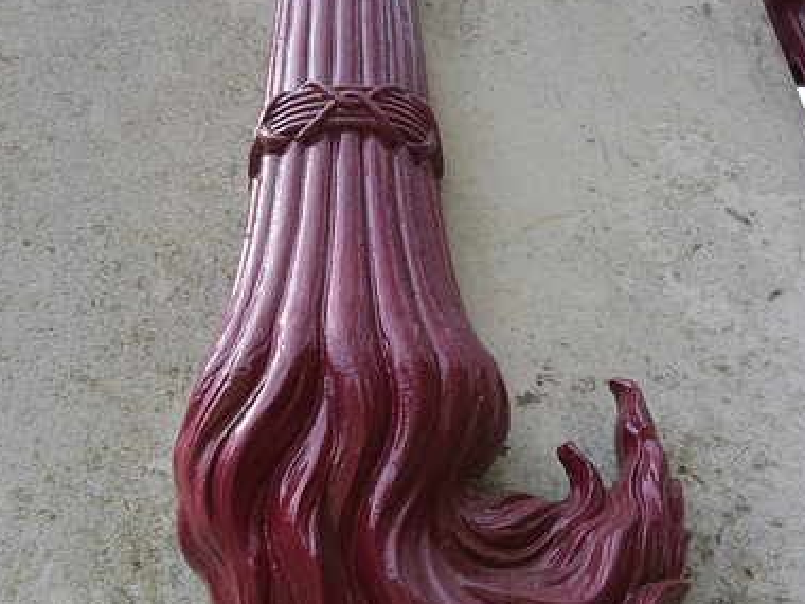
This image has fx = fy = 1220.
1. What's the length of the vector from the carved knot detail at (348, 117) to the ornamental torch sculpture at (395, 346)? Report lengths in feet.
Around 1.0 feet.
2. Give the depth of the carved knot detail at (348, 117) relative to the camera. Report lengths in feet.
Around 4.2 feet.
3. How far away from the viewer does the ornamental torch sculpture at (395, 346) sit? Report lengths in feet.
Around 3.6 feet.
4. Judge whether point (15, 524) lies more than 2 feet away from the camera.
Yes.
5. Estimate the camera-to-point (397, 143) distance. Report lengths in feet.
Around 4.3 feet.
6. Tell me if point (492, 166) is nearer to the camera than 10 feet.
Yes.
